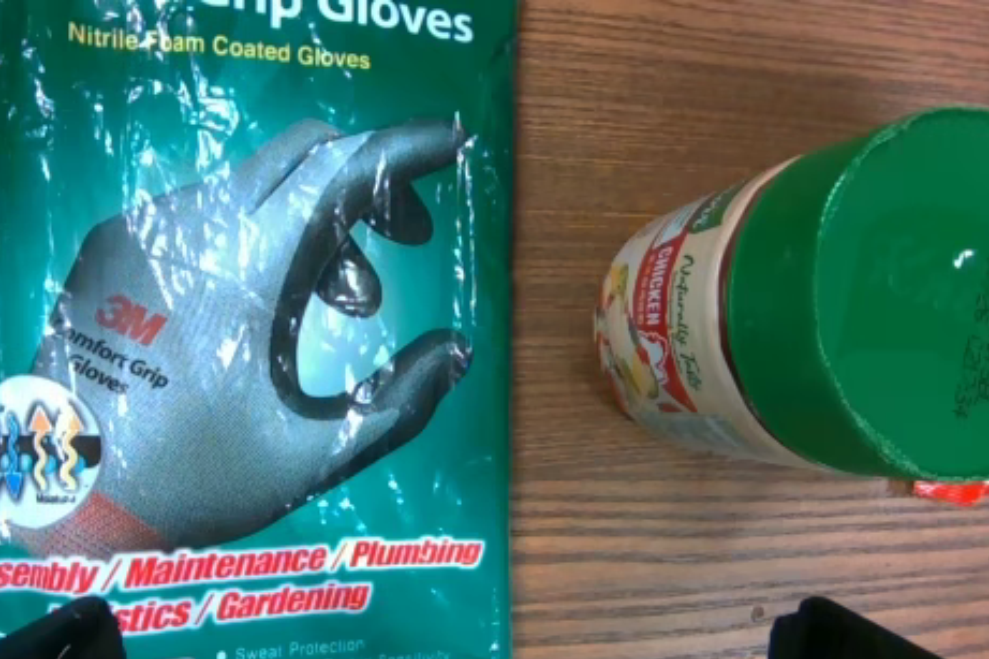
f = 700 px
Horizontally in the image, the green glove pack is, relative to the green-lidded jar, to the left.
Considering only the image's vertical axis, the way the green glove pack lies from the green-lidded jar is up.
